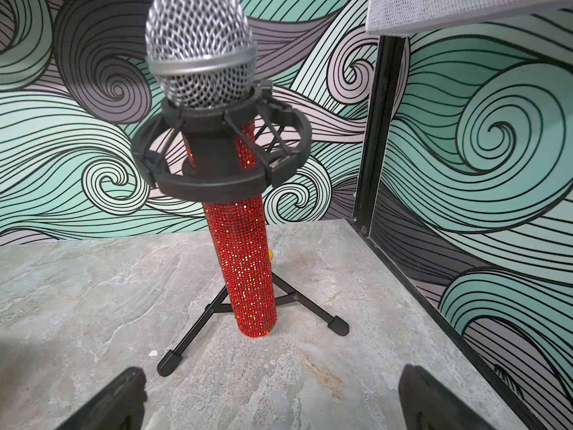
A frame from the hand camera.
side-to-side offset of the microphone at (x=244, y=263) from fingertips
20 millimeters to the left
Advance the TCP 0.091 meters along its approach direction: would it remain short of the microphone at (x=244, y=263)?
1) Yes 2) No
1
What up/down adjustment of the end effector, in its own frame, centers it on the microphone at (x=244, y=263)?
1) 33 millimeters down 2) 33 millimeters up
1
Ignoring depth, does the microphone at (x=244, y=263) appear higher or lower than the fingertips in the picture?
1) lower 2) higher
2
